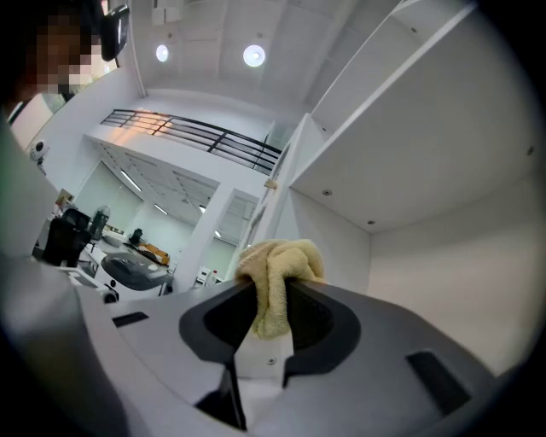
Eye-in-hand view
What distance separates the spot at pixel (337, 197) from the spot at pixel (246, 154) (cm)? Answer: I'd say 256.3 centimetres.
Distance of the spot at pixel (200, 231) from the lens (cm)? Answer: 144.1 centimetres, roughly.
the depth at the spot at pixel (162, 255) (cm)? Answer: Close to 469.7 centimetres.
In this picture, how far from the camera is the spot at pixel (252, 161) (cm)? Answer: Somewhere near 237.8 centimetres.
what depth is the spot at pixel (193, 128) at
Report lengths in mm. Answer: Around 2147 millimetres.
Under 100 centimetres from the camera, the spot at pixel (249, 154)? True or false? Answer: false
